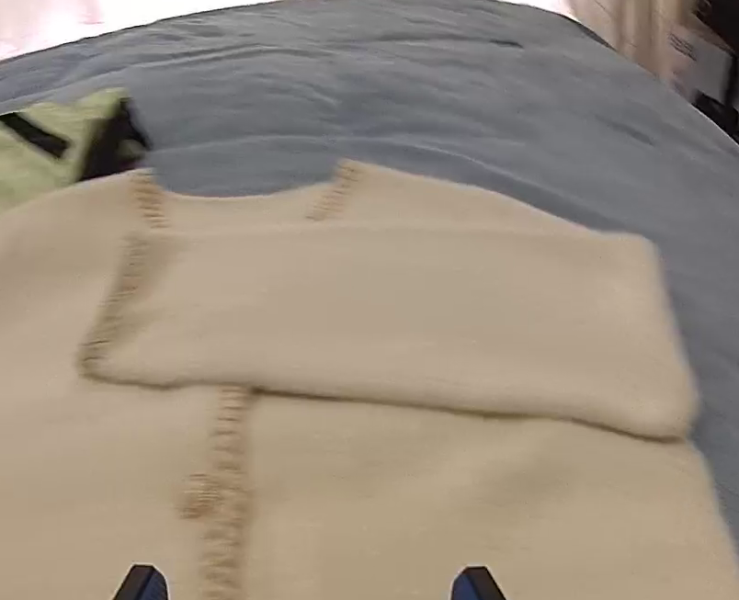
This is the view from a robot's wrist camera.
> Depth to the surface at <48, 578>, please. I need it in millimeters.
209 mm or so.
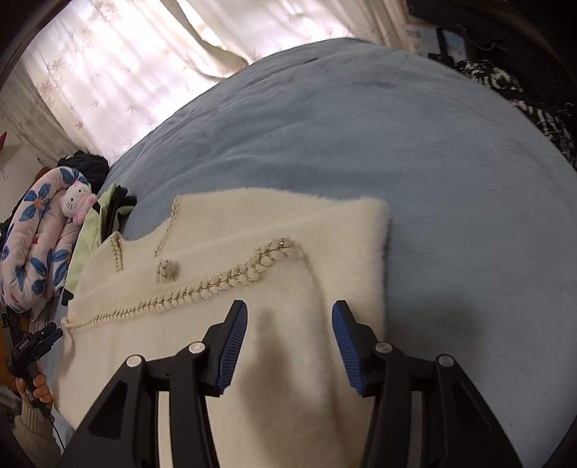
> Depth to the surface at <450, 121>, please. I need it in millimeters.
175 mm or so.
